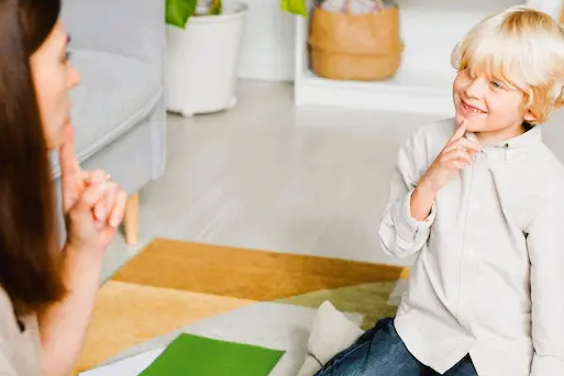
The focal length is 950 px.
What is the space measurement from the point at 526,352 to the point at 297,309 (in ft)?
1.97

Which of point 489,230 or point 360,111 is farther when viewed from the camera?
point 360,111

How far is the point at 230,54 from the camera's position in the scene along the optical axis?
131 inches

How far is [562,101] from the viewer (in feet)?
4.57

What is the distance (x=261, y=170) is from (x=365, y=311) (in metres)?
0.94

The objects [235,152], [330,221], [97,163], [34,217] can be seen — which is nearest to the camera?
[34,217]

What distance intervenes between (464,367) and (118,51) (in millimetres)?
1169

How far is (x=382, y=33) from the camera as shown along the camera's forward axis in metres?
3.34

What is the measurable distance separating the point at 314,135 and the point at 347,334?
1477 mm

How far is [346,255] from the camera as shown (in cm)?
219

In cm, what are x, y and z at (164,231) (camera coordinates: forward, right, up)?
(232, -29, -11)

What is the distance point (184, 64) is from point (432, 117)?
0.90 meters

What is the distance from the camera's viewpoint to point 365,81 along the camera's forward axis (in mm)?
3441

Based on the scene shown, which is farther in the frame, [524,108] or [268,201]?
[268,201]

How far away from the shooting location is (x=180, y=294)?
78.3 inches

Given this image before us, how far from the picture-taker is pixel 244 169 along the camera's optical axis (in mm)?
2777

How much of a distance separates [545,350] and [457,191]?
27 cm

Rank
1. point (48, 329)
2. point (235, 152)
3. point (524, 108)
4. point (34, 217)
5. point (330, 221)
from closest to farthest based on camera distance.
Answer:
point (34, 217) < point (48, 329) < point (524, 108) < point (330, 221) < point (235, 152)

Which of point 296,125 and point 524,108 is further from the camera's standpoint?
point 296,125

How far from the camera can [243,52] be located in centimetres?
381

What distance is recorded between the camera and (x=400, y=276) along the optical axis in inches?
81.2

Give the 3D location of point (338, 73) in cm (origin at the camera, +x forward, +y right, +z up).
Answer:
(343, 20, 42)

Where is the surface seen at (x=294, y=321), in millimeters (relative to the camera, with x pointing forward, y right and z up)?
(1883, 24, -266)
